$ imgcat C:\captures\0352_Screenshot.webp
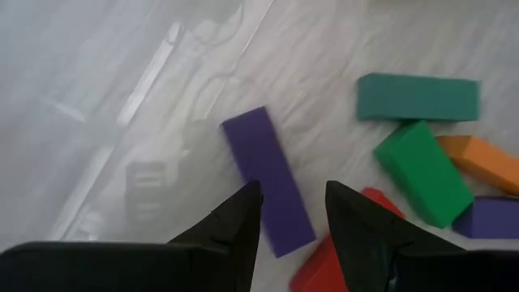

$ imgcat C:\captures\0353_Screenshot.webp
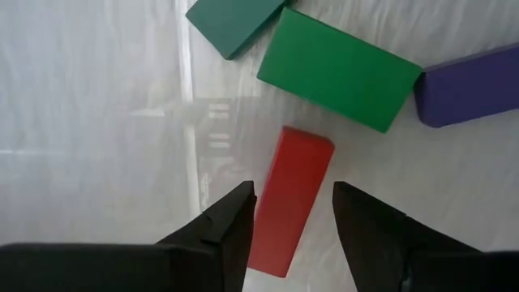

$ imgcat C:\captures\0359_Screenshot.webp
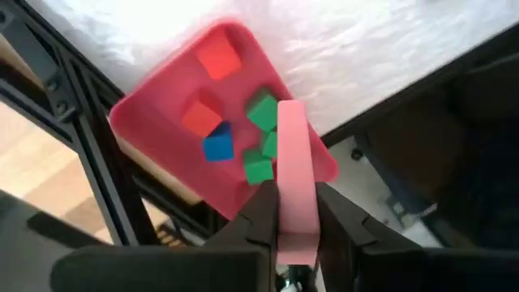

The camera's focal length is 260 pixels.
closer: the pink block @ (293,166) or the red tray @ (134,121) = pink block
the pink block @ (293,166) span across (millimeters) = 14
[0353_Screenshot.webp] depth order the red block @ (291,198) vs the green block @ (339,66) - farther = red block
